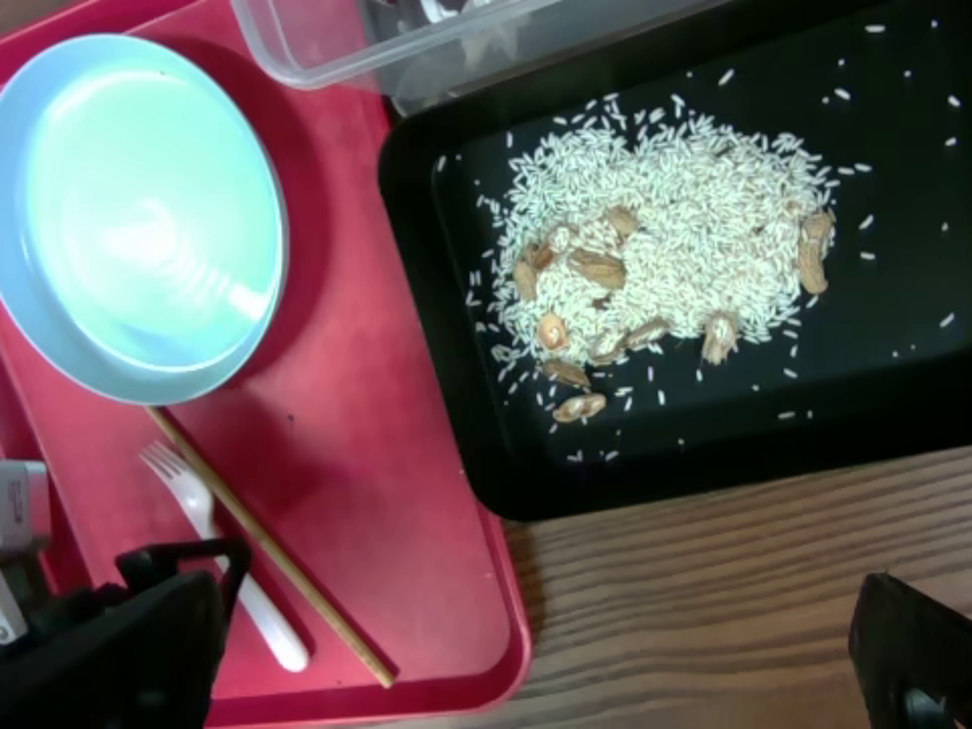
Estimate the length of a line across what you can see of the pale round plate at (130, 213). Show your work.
Actual size ≈ 18.5 cm
Opposite edges: (45, 50), (214, 387)
Apparent size = sqrt((214 - 45)^2 + (387 - 50)^2) = 377 px
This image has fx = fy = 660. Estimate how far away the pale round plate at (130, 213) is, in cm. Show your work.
Depth = focal length * actual size / apparent size = 660 * 18.5 / 377 = 32.4 cm
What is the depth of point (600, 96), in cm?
29.1
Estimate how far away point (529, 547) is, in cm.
34.9
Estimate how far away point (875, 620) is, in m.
0.089
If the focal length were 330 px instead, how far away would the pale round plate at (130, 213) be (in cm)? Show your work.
Depth = focal length * actual size / apparent size = 330 * 18.5 / 377 = 16.2 cm
